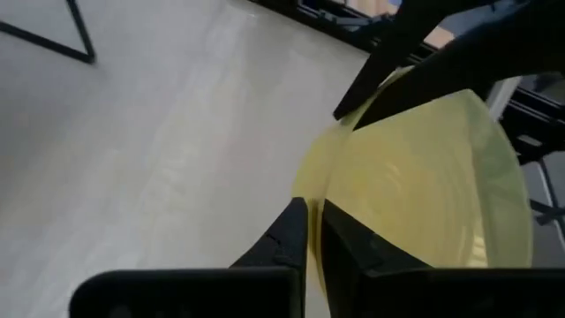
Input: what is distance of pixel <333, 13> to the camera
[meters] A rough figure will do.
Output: 0.46 m.
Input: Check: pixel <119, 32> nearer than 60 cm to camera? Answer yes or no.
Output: Yes.
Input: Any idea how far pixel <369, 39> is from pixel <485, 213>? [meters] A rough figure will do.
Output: 0.40 m.
